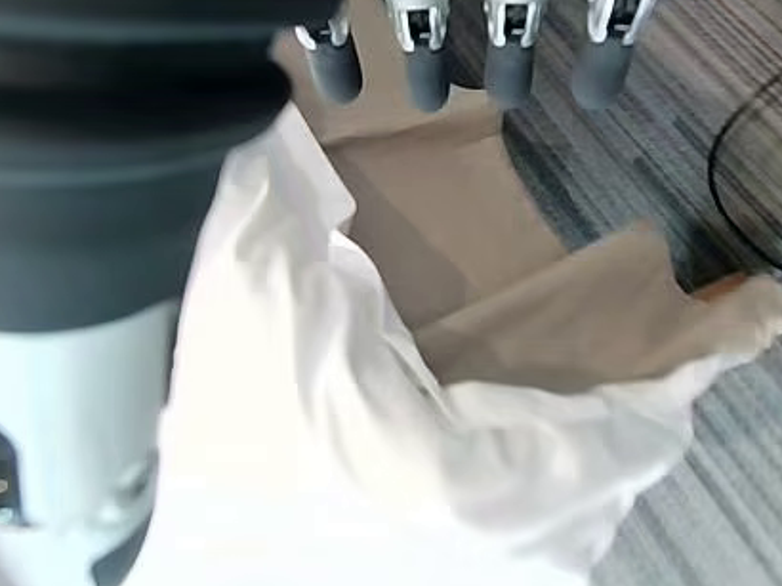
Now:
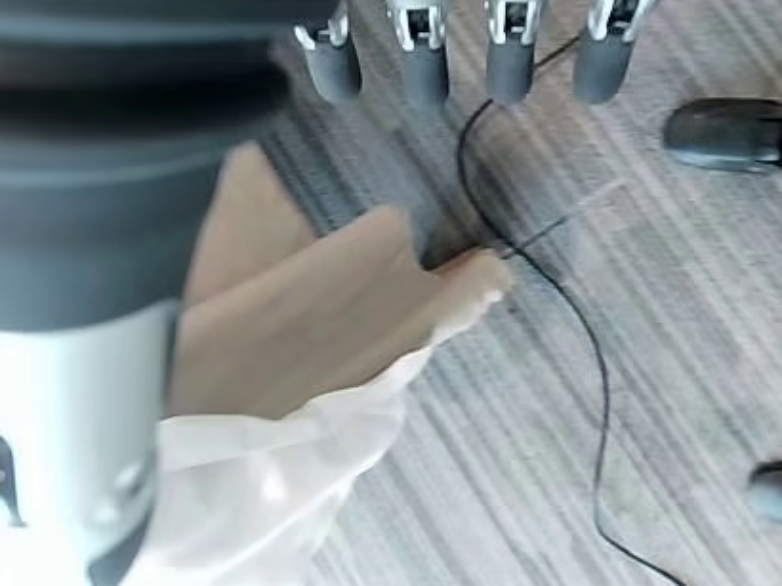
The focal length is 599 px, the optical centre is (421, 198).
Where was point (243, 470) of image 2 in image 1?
[534, 436]
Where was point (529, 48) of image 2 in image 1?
on the gripper
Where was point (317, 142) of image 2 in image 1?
[554, 181]
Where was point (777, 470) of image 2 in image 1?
out of view
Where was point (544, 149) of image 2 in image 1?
out of view
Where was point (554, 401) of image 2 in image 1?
out of view
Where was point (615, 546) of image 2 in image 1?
out of view
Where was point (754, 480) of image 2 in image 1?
out of view
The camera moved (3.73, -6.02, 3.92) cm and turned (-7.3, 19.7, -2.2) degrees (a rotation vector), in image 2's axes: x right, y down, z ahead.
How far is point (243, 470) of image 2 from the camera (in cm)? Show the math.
Same point in image 1: (534, 436)
Lens distortion: small
With the camera's turn undone = (534, 436) rotated by (7.3, -19.7, 2.2) degrees = (318, 350)
Parallax in y = 350 - 470 = -120 px
Pixels from centre = 350 - 198 = 152 px
Depth = (focal length * move down - pixels from centre * move ahead) / parallax = (599 * (-6.02) - 152 * 3.92) / (-120) = (-3605.98 - 595.84) / (-120) = -4201.82 / (-120) = 35.0 cm
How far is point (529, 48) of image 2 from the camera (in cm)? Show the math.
Same point in image 1: it moves with the camera, so can't triangulate
Depth ≈ 16.2 cm
